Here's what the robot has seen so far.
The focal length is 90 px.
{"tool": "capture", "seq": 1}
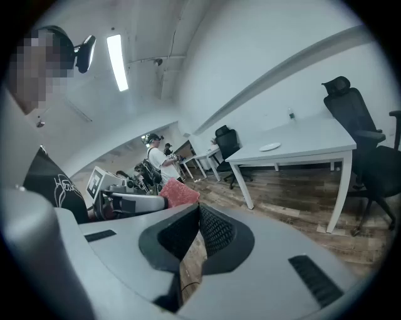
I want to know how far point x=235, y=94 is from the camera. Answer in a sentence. Seen from the camera, point x=235, y=94 lies at a depth of 4.4 feet.
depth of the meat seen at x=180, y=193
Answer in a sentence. The distance from the camera to the meat seen at x=180, y=193 is 0.5 feet.
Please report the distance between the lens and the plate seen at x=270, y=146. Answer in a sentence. From where the picture was taken, the plate seen at x=270, y=146 is about 2.2 feet away.
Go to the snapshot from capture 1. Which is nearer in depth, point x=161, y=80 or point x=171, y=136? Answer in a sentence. Of point x=171, y=136 and point x=161, y=80, the one nearer the lens is point x=161, y=80.
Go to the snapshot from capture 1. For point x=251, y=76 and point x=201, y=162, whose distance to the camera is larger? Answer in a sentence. When point x=251, y=76 and point x=201, y=162 are compared by camera distance, the farther is point x=201, y=162.
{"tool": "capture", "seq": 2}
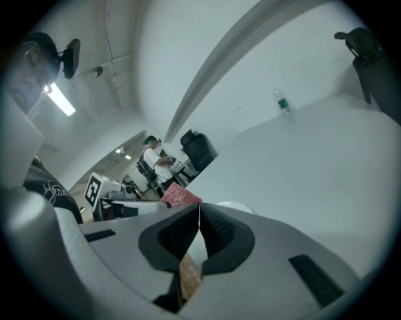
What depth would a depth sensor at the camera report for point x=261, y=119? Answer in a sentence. Point x=261, y=119 sits 2.4 feet from the camera.
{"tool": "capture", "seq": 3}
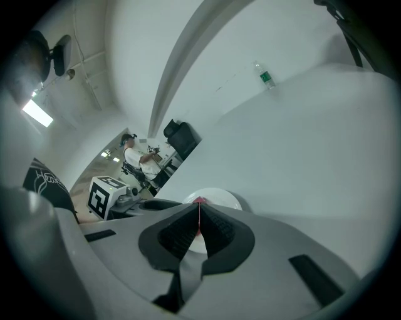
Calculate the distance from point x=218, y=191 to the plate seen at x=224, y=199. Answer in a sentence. Measured in 3D, the distance from point x=218, y=191 to the plate seen at x=224, y=199 is 0.1 feet.
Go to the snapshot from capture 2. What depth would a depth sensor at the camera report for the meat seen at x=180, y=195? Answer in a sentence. The meat seen at x=180, y=195 lies at roughly 0.5 feet from the camera.
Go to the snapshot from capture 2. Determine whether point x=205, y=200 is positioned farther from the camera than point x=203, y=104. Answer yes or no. No
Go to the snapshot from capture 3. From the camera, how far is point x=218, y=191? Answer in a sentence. The depth of point x=218, y=191 is 0.6 feet.
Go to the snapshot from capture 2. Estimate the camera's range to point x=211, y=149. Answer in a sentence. The z-distance from the camera to point x=211, y=149 is 5.2 feet.
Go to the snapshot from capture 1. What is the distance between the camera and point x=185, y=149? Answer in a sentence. The estimated depth of point x=185, y=149 from the camera is 14.8 feet.
